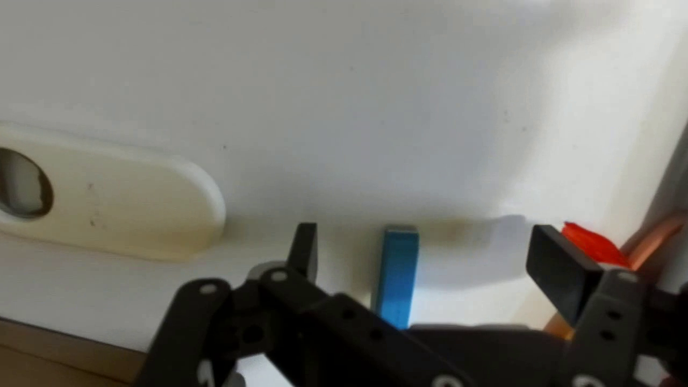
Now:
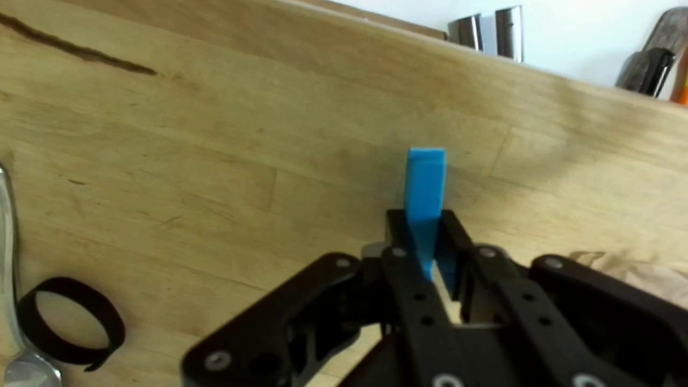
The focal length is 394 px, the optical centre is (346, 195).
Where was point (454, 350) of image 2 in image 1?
on the gripper
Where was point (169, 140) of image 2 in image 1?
out of view
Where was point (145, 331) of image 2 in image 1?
out of view
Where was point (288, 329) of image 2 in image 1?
on the gripper
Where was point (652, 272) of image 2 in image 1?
out of view
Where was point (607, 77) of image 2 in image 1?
out of view
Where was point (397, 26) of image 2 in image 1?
[71, 345]
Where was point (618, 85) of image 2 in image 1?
out of view
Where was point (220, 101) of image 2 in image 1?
out of view
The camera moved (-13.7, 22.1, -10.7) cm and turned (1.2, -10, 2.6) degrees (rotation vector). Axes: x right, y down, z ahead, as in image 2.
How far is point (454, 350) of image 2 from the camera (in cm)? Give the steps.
In image 1: it moves with the camera, so can't triangulate
Depth by eye ≈ 7.8 cm
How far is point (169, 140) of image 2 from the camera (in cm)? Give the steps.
In image 1: out of view, so can't triangulate
Depth by eye ≈ 18.1 cm
